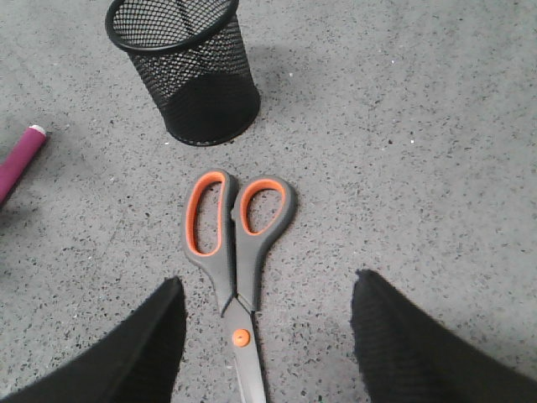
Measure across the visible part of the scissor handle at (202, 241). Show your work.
Actual span ≈ 3.3 cm
Edge pixels: (183, 241), (231, 242)
Span in the image = √((231 - 183)² + (242 - 241)²) = 48 px
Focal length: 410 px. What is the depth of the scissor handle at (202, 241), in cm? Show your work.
Distance = focal length · actual span / span in the image = 410 · 3.3 / 48 = 28.2 cm
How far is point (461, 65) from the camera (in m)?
0.328
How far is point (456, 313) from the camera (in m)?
0.227
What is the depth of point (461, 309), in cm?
22.8
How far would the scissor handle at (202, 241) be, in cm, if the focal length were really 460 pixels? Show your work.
Distance = focal length · actual span / span in the image = 460 · 3.3 / 48 = 31.6 cm
